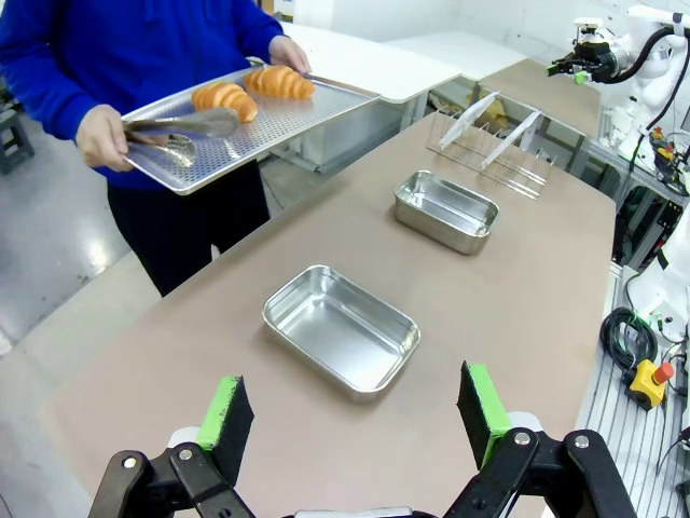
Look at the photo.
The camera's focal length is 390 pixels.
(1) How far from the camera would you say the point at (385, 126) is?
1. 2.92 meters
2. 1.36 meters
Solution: 1
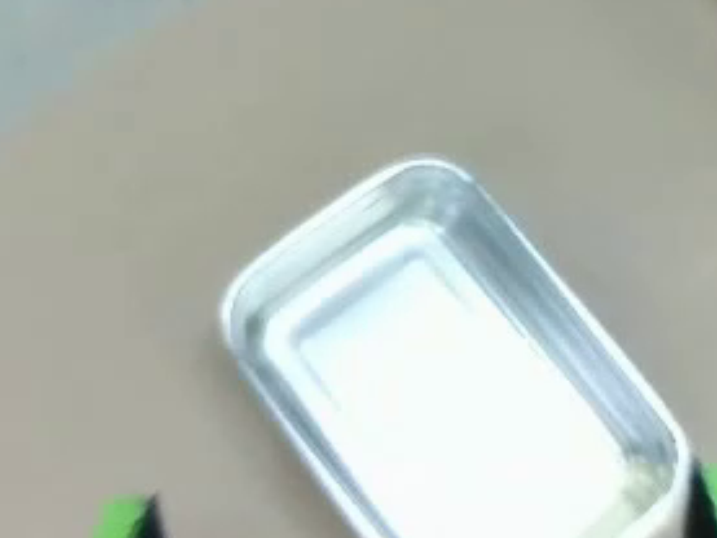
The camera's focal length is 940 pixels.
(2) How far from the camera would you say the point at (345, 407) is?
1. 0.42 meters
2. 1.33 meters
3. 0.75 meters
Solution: 1
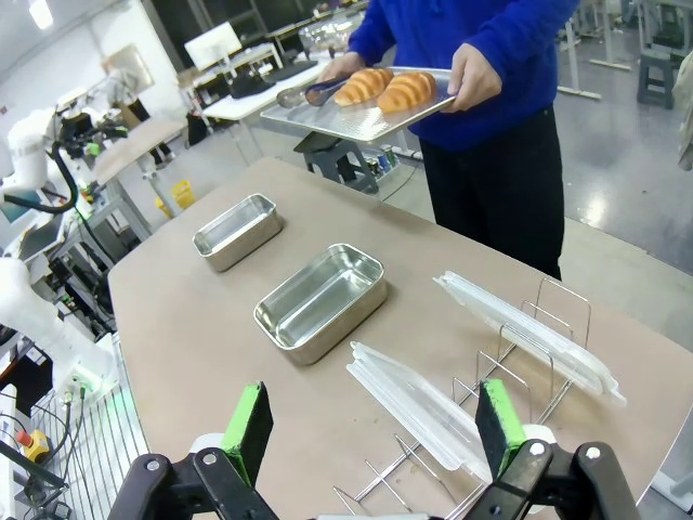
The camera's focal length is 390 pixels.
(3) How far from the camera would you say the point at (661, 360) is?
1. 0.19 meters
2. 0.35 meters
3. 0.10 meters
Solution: 2
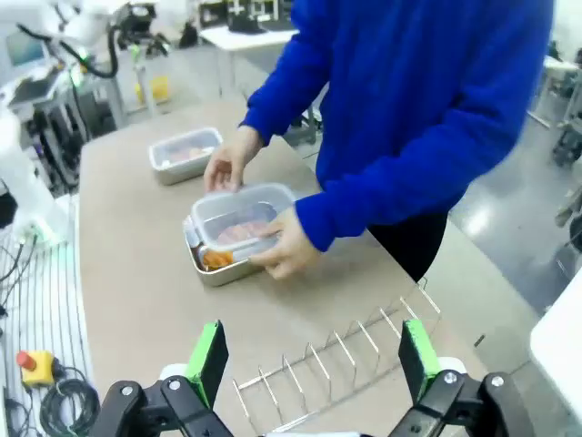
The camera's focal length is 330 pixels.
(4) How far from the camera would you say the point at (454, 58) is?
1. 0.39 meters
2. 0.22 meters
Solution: 1
